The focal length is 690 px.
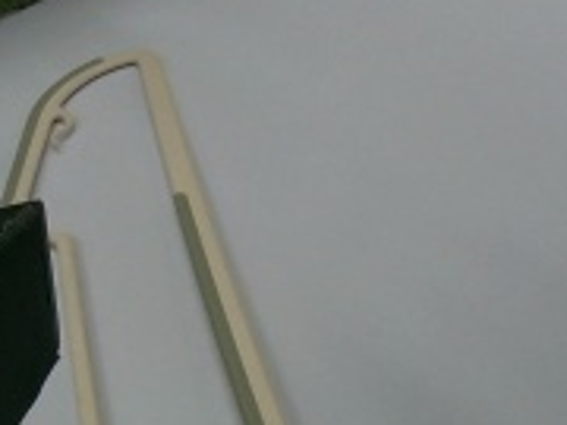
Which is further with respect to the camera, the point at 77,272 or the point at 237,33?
the point at 237,33

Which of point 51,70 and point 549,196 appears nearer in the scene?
point 549,196

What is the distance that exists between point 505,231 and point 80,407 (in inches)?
6.75

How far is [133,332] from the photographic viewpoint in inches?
10.12

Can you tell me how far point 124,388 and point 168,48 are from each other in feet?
0.718

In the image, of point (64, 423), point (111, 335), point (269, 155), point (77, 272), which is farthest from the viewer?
point (269, 155)

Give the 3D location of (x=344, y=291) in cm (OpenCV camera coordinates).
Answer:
(2.3, 2.9, 25.9)

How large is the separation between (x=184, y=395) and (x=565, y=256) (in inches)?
5.89

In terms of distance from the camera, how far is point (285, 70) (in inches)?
14.43

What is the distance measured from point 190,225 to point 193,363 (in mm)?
64

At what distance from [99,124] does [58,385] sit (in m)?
0.151

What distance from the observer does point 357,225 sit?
0.927 feet

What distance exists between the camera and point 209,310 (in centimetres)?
25.5

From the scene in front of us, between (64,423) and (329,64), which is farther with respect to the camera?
(329,64)

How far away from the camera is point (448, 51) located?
363mm

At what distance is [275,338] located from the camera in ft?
0.813

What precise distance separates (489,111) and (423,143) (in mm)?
39

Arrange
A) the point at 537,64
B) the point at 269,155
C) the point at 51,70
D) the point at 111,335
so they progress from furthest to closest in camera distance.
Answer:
1. the point at 51,70
2. the point at 537,64
3. the point at 269,155
4. the point at 111,335

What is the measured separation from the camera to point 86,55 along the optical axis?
0.399 m

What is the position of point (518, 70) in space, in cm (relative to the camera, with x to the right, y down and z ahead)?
(12.0, -7.3, 34.4)

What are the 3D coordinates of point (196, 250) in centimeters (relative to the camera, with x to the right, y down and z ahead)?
(-3.4, 1.5, 27.7)

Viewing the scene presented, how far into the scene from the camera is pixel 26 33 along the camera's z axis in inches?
16.69

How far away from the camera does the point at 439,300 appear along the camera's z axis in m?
0.251
